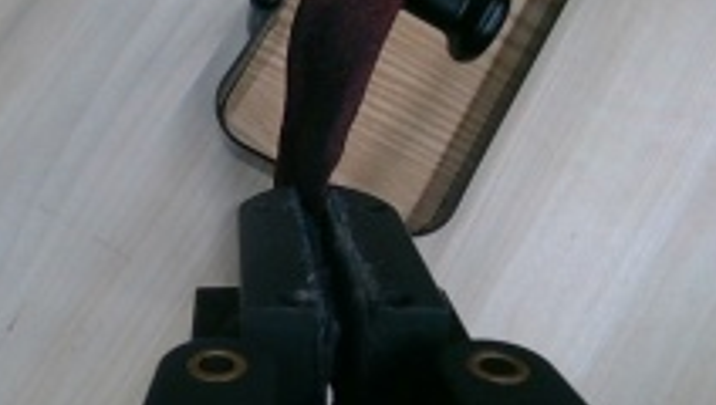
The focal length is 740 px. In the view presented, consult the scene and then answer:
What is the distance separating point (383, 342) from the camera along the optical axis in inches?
3.16

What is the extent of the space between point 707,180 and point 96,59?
0.261 m

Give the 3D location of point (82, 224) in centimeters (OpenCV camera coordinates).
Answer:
(-11.0, 0.9, 28.2)

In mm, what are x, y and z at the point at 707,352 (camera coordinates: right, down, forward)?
(140, 61, 321)

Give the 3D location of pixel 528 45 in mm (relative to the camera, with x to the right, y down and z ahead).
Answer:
(69, -65, 316)

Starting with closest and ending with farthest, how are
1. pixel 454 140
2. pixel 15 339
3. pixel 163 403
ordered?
1. pixel 163 403
2. pixel 15 339
3. pixel 454 140

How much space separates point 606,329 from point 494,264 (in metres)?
0.052

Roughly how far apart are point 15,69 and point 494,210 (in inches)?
8.13

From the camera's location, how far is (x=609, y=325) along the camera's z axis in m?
0.316

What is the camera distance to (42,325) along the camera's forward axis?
0.274 metres

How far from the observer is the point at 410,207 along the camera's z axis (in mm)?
299

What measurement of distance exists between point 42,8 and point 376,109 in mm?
146

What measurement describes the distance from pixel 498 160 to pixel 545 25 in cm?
5.9

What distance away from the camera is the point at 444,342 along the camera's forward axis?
0.082 m

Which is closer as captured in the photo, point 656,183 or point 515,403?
point 515,403

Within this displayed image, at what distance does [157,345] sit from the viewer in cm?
28.1

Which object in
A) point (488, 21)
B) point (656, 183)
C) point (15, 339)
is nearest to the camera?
point (488, 21)

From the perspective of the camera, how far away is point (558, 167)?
1.053 ft

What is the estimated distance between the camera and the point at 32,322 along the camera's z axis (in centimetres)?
27.3

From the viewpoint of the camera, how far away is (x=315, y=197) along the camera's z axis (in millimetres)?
116

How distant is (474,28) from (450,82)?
0.701 feet

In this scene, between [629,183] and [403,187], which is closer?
[403,187]

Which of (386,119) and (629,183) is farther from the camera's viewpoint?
(629,183)
